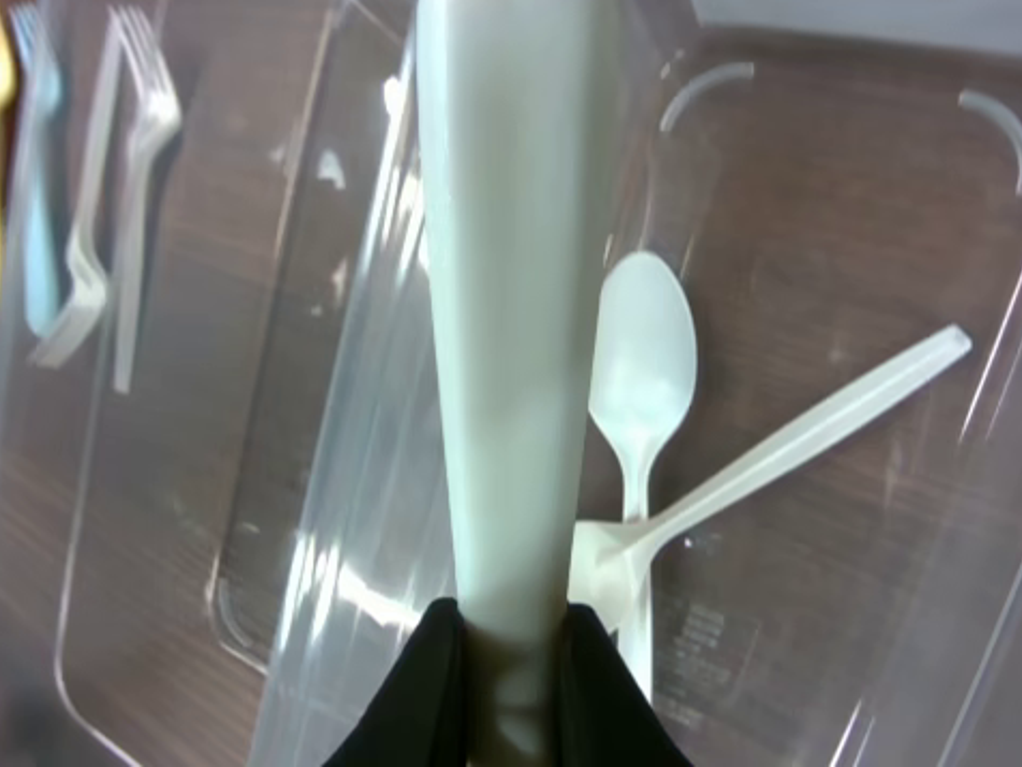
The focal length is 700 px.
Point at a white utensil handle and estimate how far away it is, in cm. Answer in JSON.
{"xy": [900, 377], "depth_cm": 19.2}
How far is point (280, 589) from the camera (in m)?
0.289
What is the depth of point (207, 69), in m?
0.296
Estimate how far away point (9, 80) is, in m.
0.350
